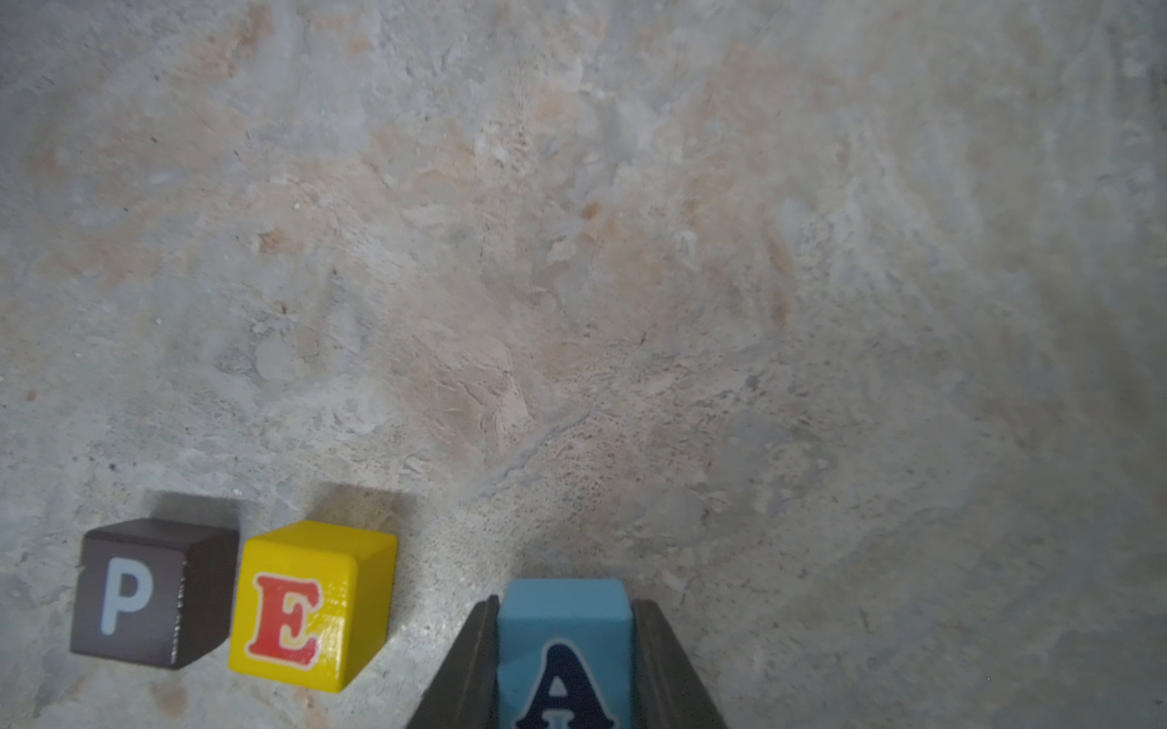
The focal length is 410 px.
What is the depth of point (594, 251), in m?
0.112
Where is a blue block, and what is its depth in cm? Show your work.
Location: (565, 621)
Edges: (499, 654), (631, 654)
Span in the image = 631 − 499 = 132 px
Physical span ≈ 2.6 cm
Distance = focal length × physical span / span in the image = 410 × 2.6 / 132 = 8.1 cm
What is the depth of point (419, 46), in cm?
12.0
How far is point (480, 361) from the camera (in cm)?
11.4
